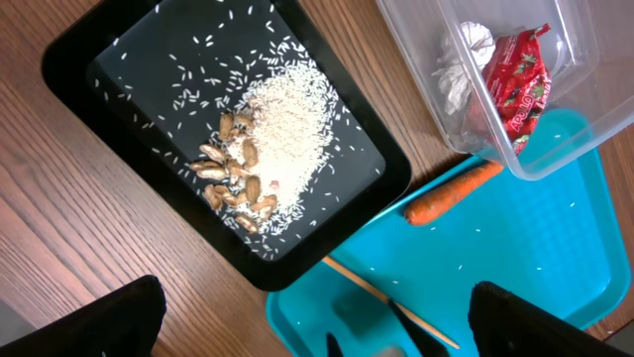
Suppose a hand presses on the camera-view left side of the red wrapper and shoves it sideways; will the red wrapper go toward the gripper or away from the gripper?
Away from the gripper.

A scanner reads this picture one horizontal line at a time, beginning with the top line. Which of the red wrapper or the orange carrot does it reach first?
The red wrapper.

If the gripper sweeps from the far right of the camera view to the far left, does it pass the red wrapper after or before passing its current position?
Before.

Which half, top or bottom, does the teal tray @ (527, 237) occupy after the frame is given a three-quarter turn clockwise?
Top.

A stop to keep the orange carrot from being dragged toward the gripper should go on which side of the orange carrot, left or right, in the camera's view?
Left.

